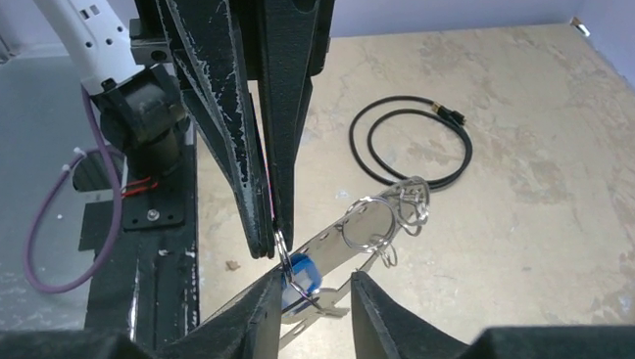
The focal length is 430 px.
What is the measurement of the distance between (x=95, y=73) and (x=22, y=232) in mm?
217

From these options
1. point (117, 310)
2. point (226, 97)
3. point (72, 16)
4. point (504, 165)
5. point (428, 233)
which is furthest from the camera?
point (504, 165)

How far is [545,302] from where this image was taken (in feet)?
1.51

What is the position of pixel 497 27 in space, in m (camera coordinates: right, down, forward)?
(0.338, -0.286, 0.798)

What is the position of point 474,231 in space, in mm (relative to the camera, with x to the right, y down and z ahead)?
(192, 63, 515)

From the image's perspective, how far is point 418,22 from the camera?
79.5 centimetres

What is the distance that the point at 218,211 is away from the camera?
0.52 m

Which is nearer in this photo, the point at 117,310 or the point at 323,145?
the point at 117,310

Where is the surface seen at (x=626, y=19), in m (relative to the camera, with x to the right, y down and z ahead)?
(0.539, -0.280, 0.734)

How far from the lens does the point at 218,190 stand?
0.54 m

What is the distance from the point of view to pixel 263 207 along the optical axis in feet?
0.44

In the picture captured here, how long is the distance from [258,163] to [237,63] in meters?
0.03

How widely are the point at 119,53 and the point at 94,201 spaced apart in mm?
193

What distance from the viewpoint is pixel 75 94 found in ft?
2.08

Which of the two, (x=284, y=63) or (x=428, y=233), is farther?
(x=428, y=233)

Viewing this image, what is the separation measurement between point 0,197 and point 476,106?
0.66m

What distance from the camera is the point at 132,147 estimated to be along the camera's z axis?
0.47m

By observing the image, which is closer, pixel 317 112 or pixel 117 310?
pixel 117 310

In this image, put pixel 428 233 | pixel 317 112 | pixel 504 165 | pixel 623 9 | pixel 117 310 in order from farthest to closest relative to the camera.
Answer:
pixel 623 9 > pixel 317 112 > pixel 504 165 > pixel 428 233 > pixel 117 310

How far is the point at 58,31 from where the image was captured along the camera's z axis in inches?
15.96

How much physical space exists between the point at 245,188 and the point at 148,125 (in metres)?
0.35

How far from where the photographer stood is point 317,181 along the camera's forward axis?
55.5cm

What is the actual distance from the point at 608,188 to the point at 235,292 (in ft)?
1.66
